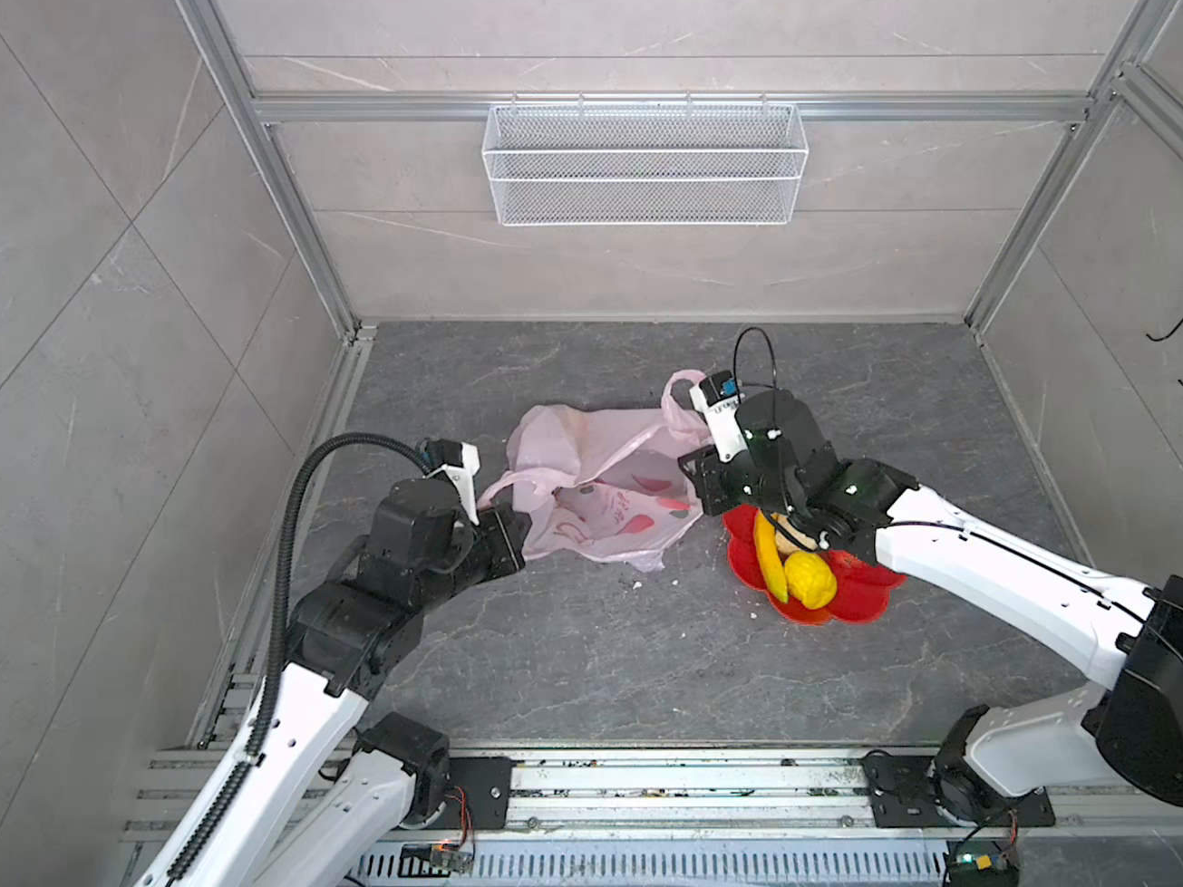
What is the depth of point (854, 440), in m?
1.07
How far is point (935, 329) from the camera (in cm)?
122.8
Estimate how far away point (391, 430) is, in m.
1.08
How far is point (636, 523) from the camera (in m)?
0.87
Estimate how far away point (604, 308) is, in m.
1.26
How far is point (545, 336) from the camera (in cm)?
121.5
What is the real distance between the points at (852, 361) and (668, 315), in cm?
34.8
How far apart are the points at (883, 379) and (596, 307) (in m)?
0.53
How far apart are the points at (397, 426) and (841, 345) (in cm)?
78.5
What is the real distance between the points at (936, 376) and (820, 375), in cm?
20.5
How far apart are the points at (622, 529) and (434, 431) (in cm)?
38.6
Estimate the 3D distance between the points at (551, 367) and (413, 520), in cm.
66.9
